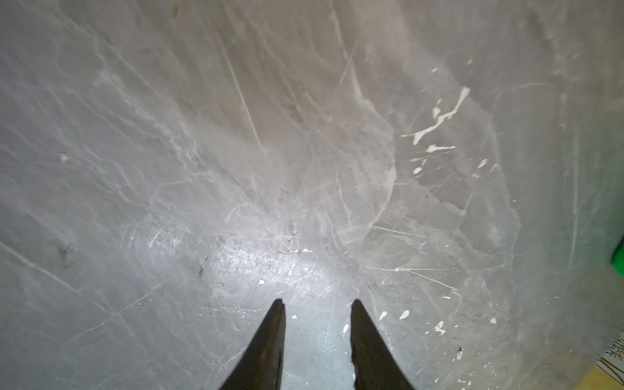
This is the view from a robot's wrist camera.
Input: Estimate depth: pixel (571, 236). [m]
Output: 0.264 meters.
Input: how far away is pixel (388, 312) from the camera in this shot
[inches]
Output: About 8.7 inches.
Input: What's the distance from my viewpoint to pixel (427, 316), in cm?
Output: Roughly 23.8 centimeters.
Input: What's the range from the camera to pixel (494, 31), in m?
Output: About 0.157 meters.
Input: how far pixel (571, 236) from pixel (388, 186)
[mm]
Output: Somewhere around 274 millimeters.
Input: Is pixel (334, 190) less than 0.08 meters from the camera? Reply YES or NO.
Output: NO
